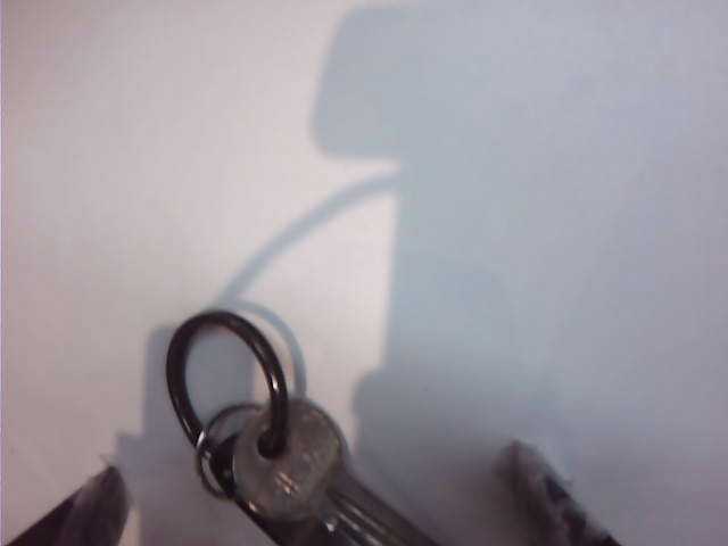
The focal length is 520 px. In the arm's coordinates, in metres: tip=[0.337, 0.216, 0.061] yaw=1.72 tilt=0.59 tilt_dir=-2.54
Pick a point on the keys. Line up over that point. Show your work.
Keys: at (267, 449)
Going straight down, the gripper lands at: (351, 442)
Offset right in the image ≈ -0.016 m
Offset up in the image ≈ -0.001 m
Image right, in the arm's axes = (cos(yaw), sin(yaw)) = (cos(1.72), sin(1.72)) = (-0.149, 0.989)
Image up, in the arm's axes = (-sin(yaw), cos(yaw)) = (-0.989, -0.149)
Move = offset right * image right + offset up * image up = -0.016 * (-0.149, 0.989) + (-0.001) * (-0.989, -0.149) = (0.003, -0.016) m
New position = tip + move = (0.337, 0.216) + (0.003, -0.016) = (0.340, 0.200) m
Length of the move = sqrt(0.003^2 + (-0.016)^2) = 0.016 m
Lined up before moving (within 0.02 m)? 0.016 < 0.02, so yes
